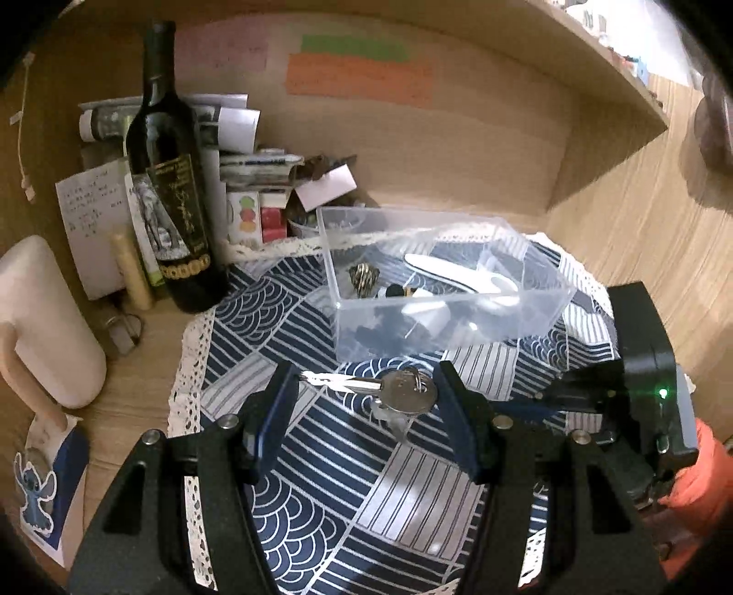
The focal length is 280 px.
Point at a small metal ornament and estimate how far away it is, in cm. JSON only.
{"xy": [362, 275], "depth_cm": 29.1}
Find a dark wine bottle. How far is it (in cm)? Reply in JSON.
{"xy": [161, 145], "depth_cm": 15.4}
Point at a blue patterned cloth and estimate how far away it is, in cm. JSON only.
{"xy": [357, 511], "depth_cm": 14.3}
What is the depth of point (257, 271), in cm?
30.3
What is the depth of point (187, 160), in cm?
17.5
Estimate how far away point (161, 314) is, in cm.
25.4
